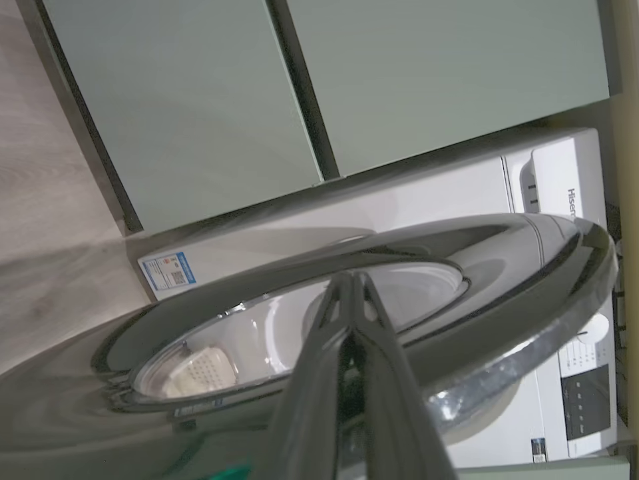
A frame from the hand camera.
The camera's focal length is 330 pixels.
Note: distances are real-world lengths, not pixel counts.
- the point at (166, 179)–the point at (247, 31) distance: 27.7 centimetres
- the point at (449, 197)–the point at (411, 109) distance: 13.5 centimetres
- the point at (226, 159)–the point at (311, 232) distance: 18.1 centimetres
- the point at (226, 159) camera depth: 53.8 centimetres
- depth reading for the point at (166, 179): 58.2 centimetres
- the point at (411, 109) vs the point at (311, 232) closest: the point at (411, 109)
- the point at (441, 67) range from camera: 41.6 centimetres
